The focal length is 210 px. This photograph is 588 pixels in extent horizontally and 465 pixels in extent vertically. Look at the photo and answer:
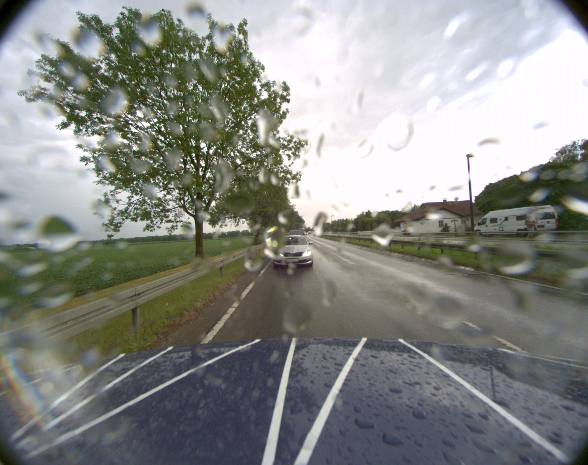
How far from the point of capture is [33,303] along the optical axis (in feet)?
30.9

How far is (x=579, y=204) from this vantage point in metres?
19.0

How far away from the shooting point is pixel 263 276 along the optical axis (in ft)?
25.9

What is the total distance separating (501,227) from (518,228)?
1437mm

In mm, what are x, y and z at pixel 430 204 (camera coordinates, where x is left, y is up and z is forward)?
(-31500, 6972, 48086)

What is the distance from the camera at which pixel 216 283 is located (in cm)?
610

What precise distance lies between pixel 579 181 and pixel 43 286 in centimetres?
4138

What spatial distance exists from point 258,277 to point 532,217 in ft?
75.6

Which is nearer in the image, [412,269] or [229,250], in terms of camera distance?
[412,269]

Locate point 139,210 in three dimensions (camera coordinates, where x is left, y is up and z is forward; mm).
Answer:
(9640, 1501, 12808)

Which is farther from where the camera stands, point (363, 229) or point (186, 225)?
point (363, 229)

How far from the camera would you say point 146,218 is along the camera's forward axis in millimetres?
12992

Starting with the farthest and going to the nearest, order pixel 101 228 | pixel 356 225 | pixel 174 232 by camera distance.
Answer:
pixel 356 225
pixel 174 232
pixel 101 228

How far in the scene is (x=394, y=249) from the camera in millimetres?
14608

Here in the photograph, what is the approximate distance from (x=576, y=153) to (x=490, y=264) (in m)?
55.9

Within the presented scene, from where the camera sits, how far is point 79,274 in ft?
56.5

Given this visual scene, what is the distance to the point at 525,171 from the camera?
2284 centimetres

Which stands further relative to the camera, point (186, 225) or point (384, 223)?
point (384, 223)

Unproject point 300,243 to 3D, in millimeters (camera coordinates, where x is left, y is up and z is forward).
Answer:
(-283, -493, 11336)

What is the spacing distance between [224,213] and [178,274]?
15.8 metres

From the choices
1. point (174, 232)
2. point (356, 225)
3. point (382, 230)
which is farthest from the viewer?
point (356, 225)

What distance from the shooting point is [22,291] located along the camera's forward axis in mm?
11613

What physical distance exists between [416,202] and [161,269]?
48279 millimetres
